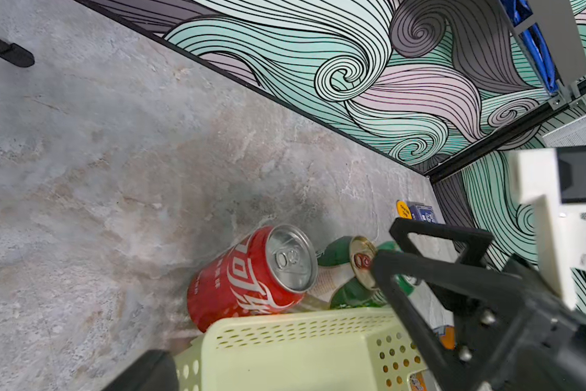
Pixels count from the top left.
A gripper closing on the red can @ x=260, y=277 needs an opening of about 6 centimeters.
From one end to the other, the red can @ x=260, y=277 is roughly 12 centimeters.
Seen from the camera, the red can @ x=260, y=277 lies at a depth of 27 centimeters.
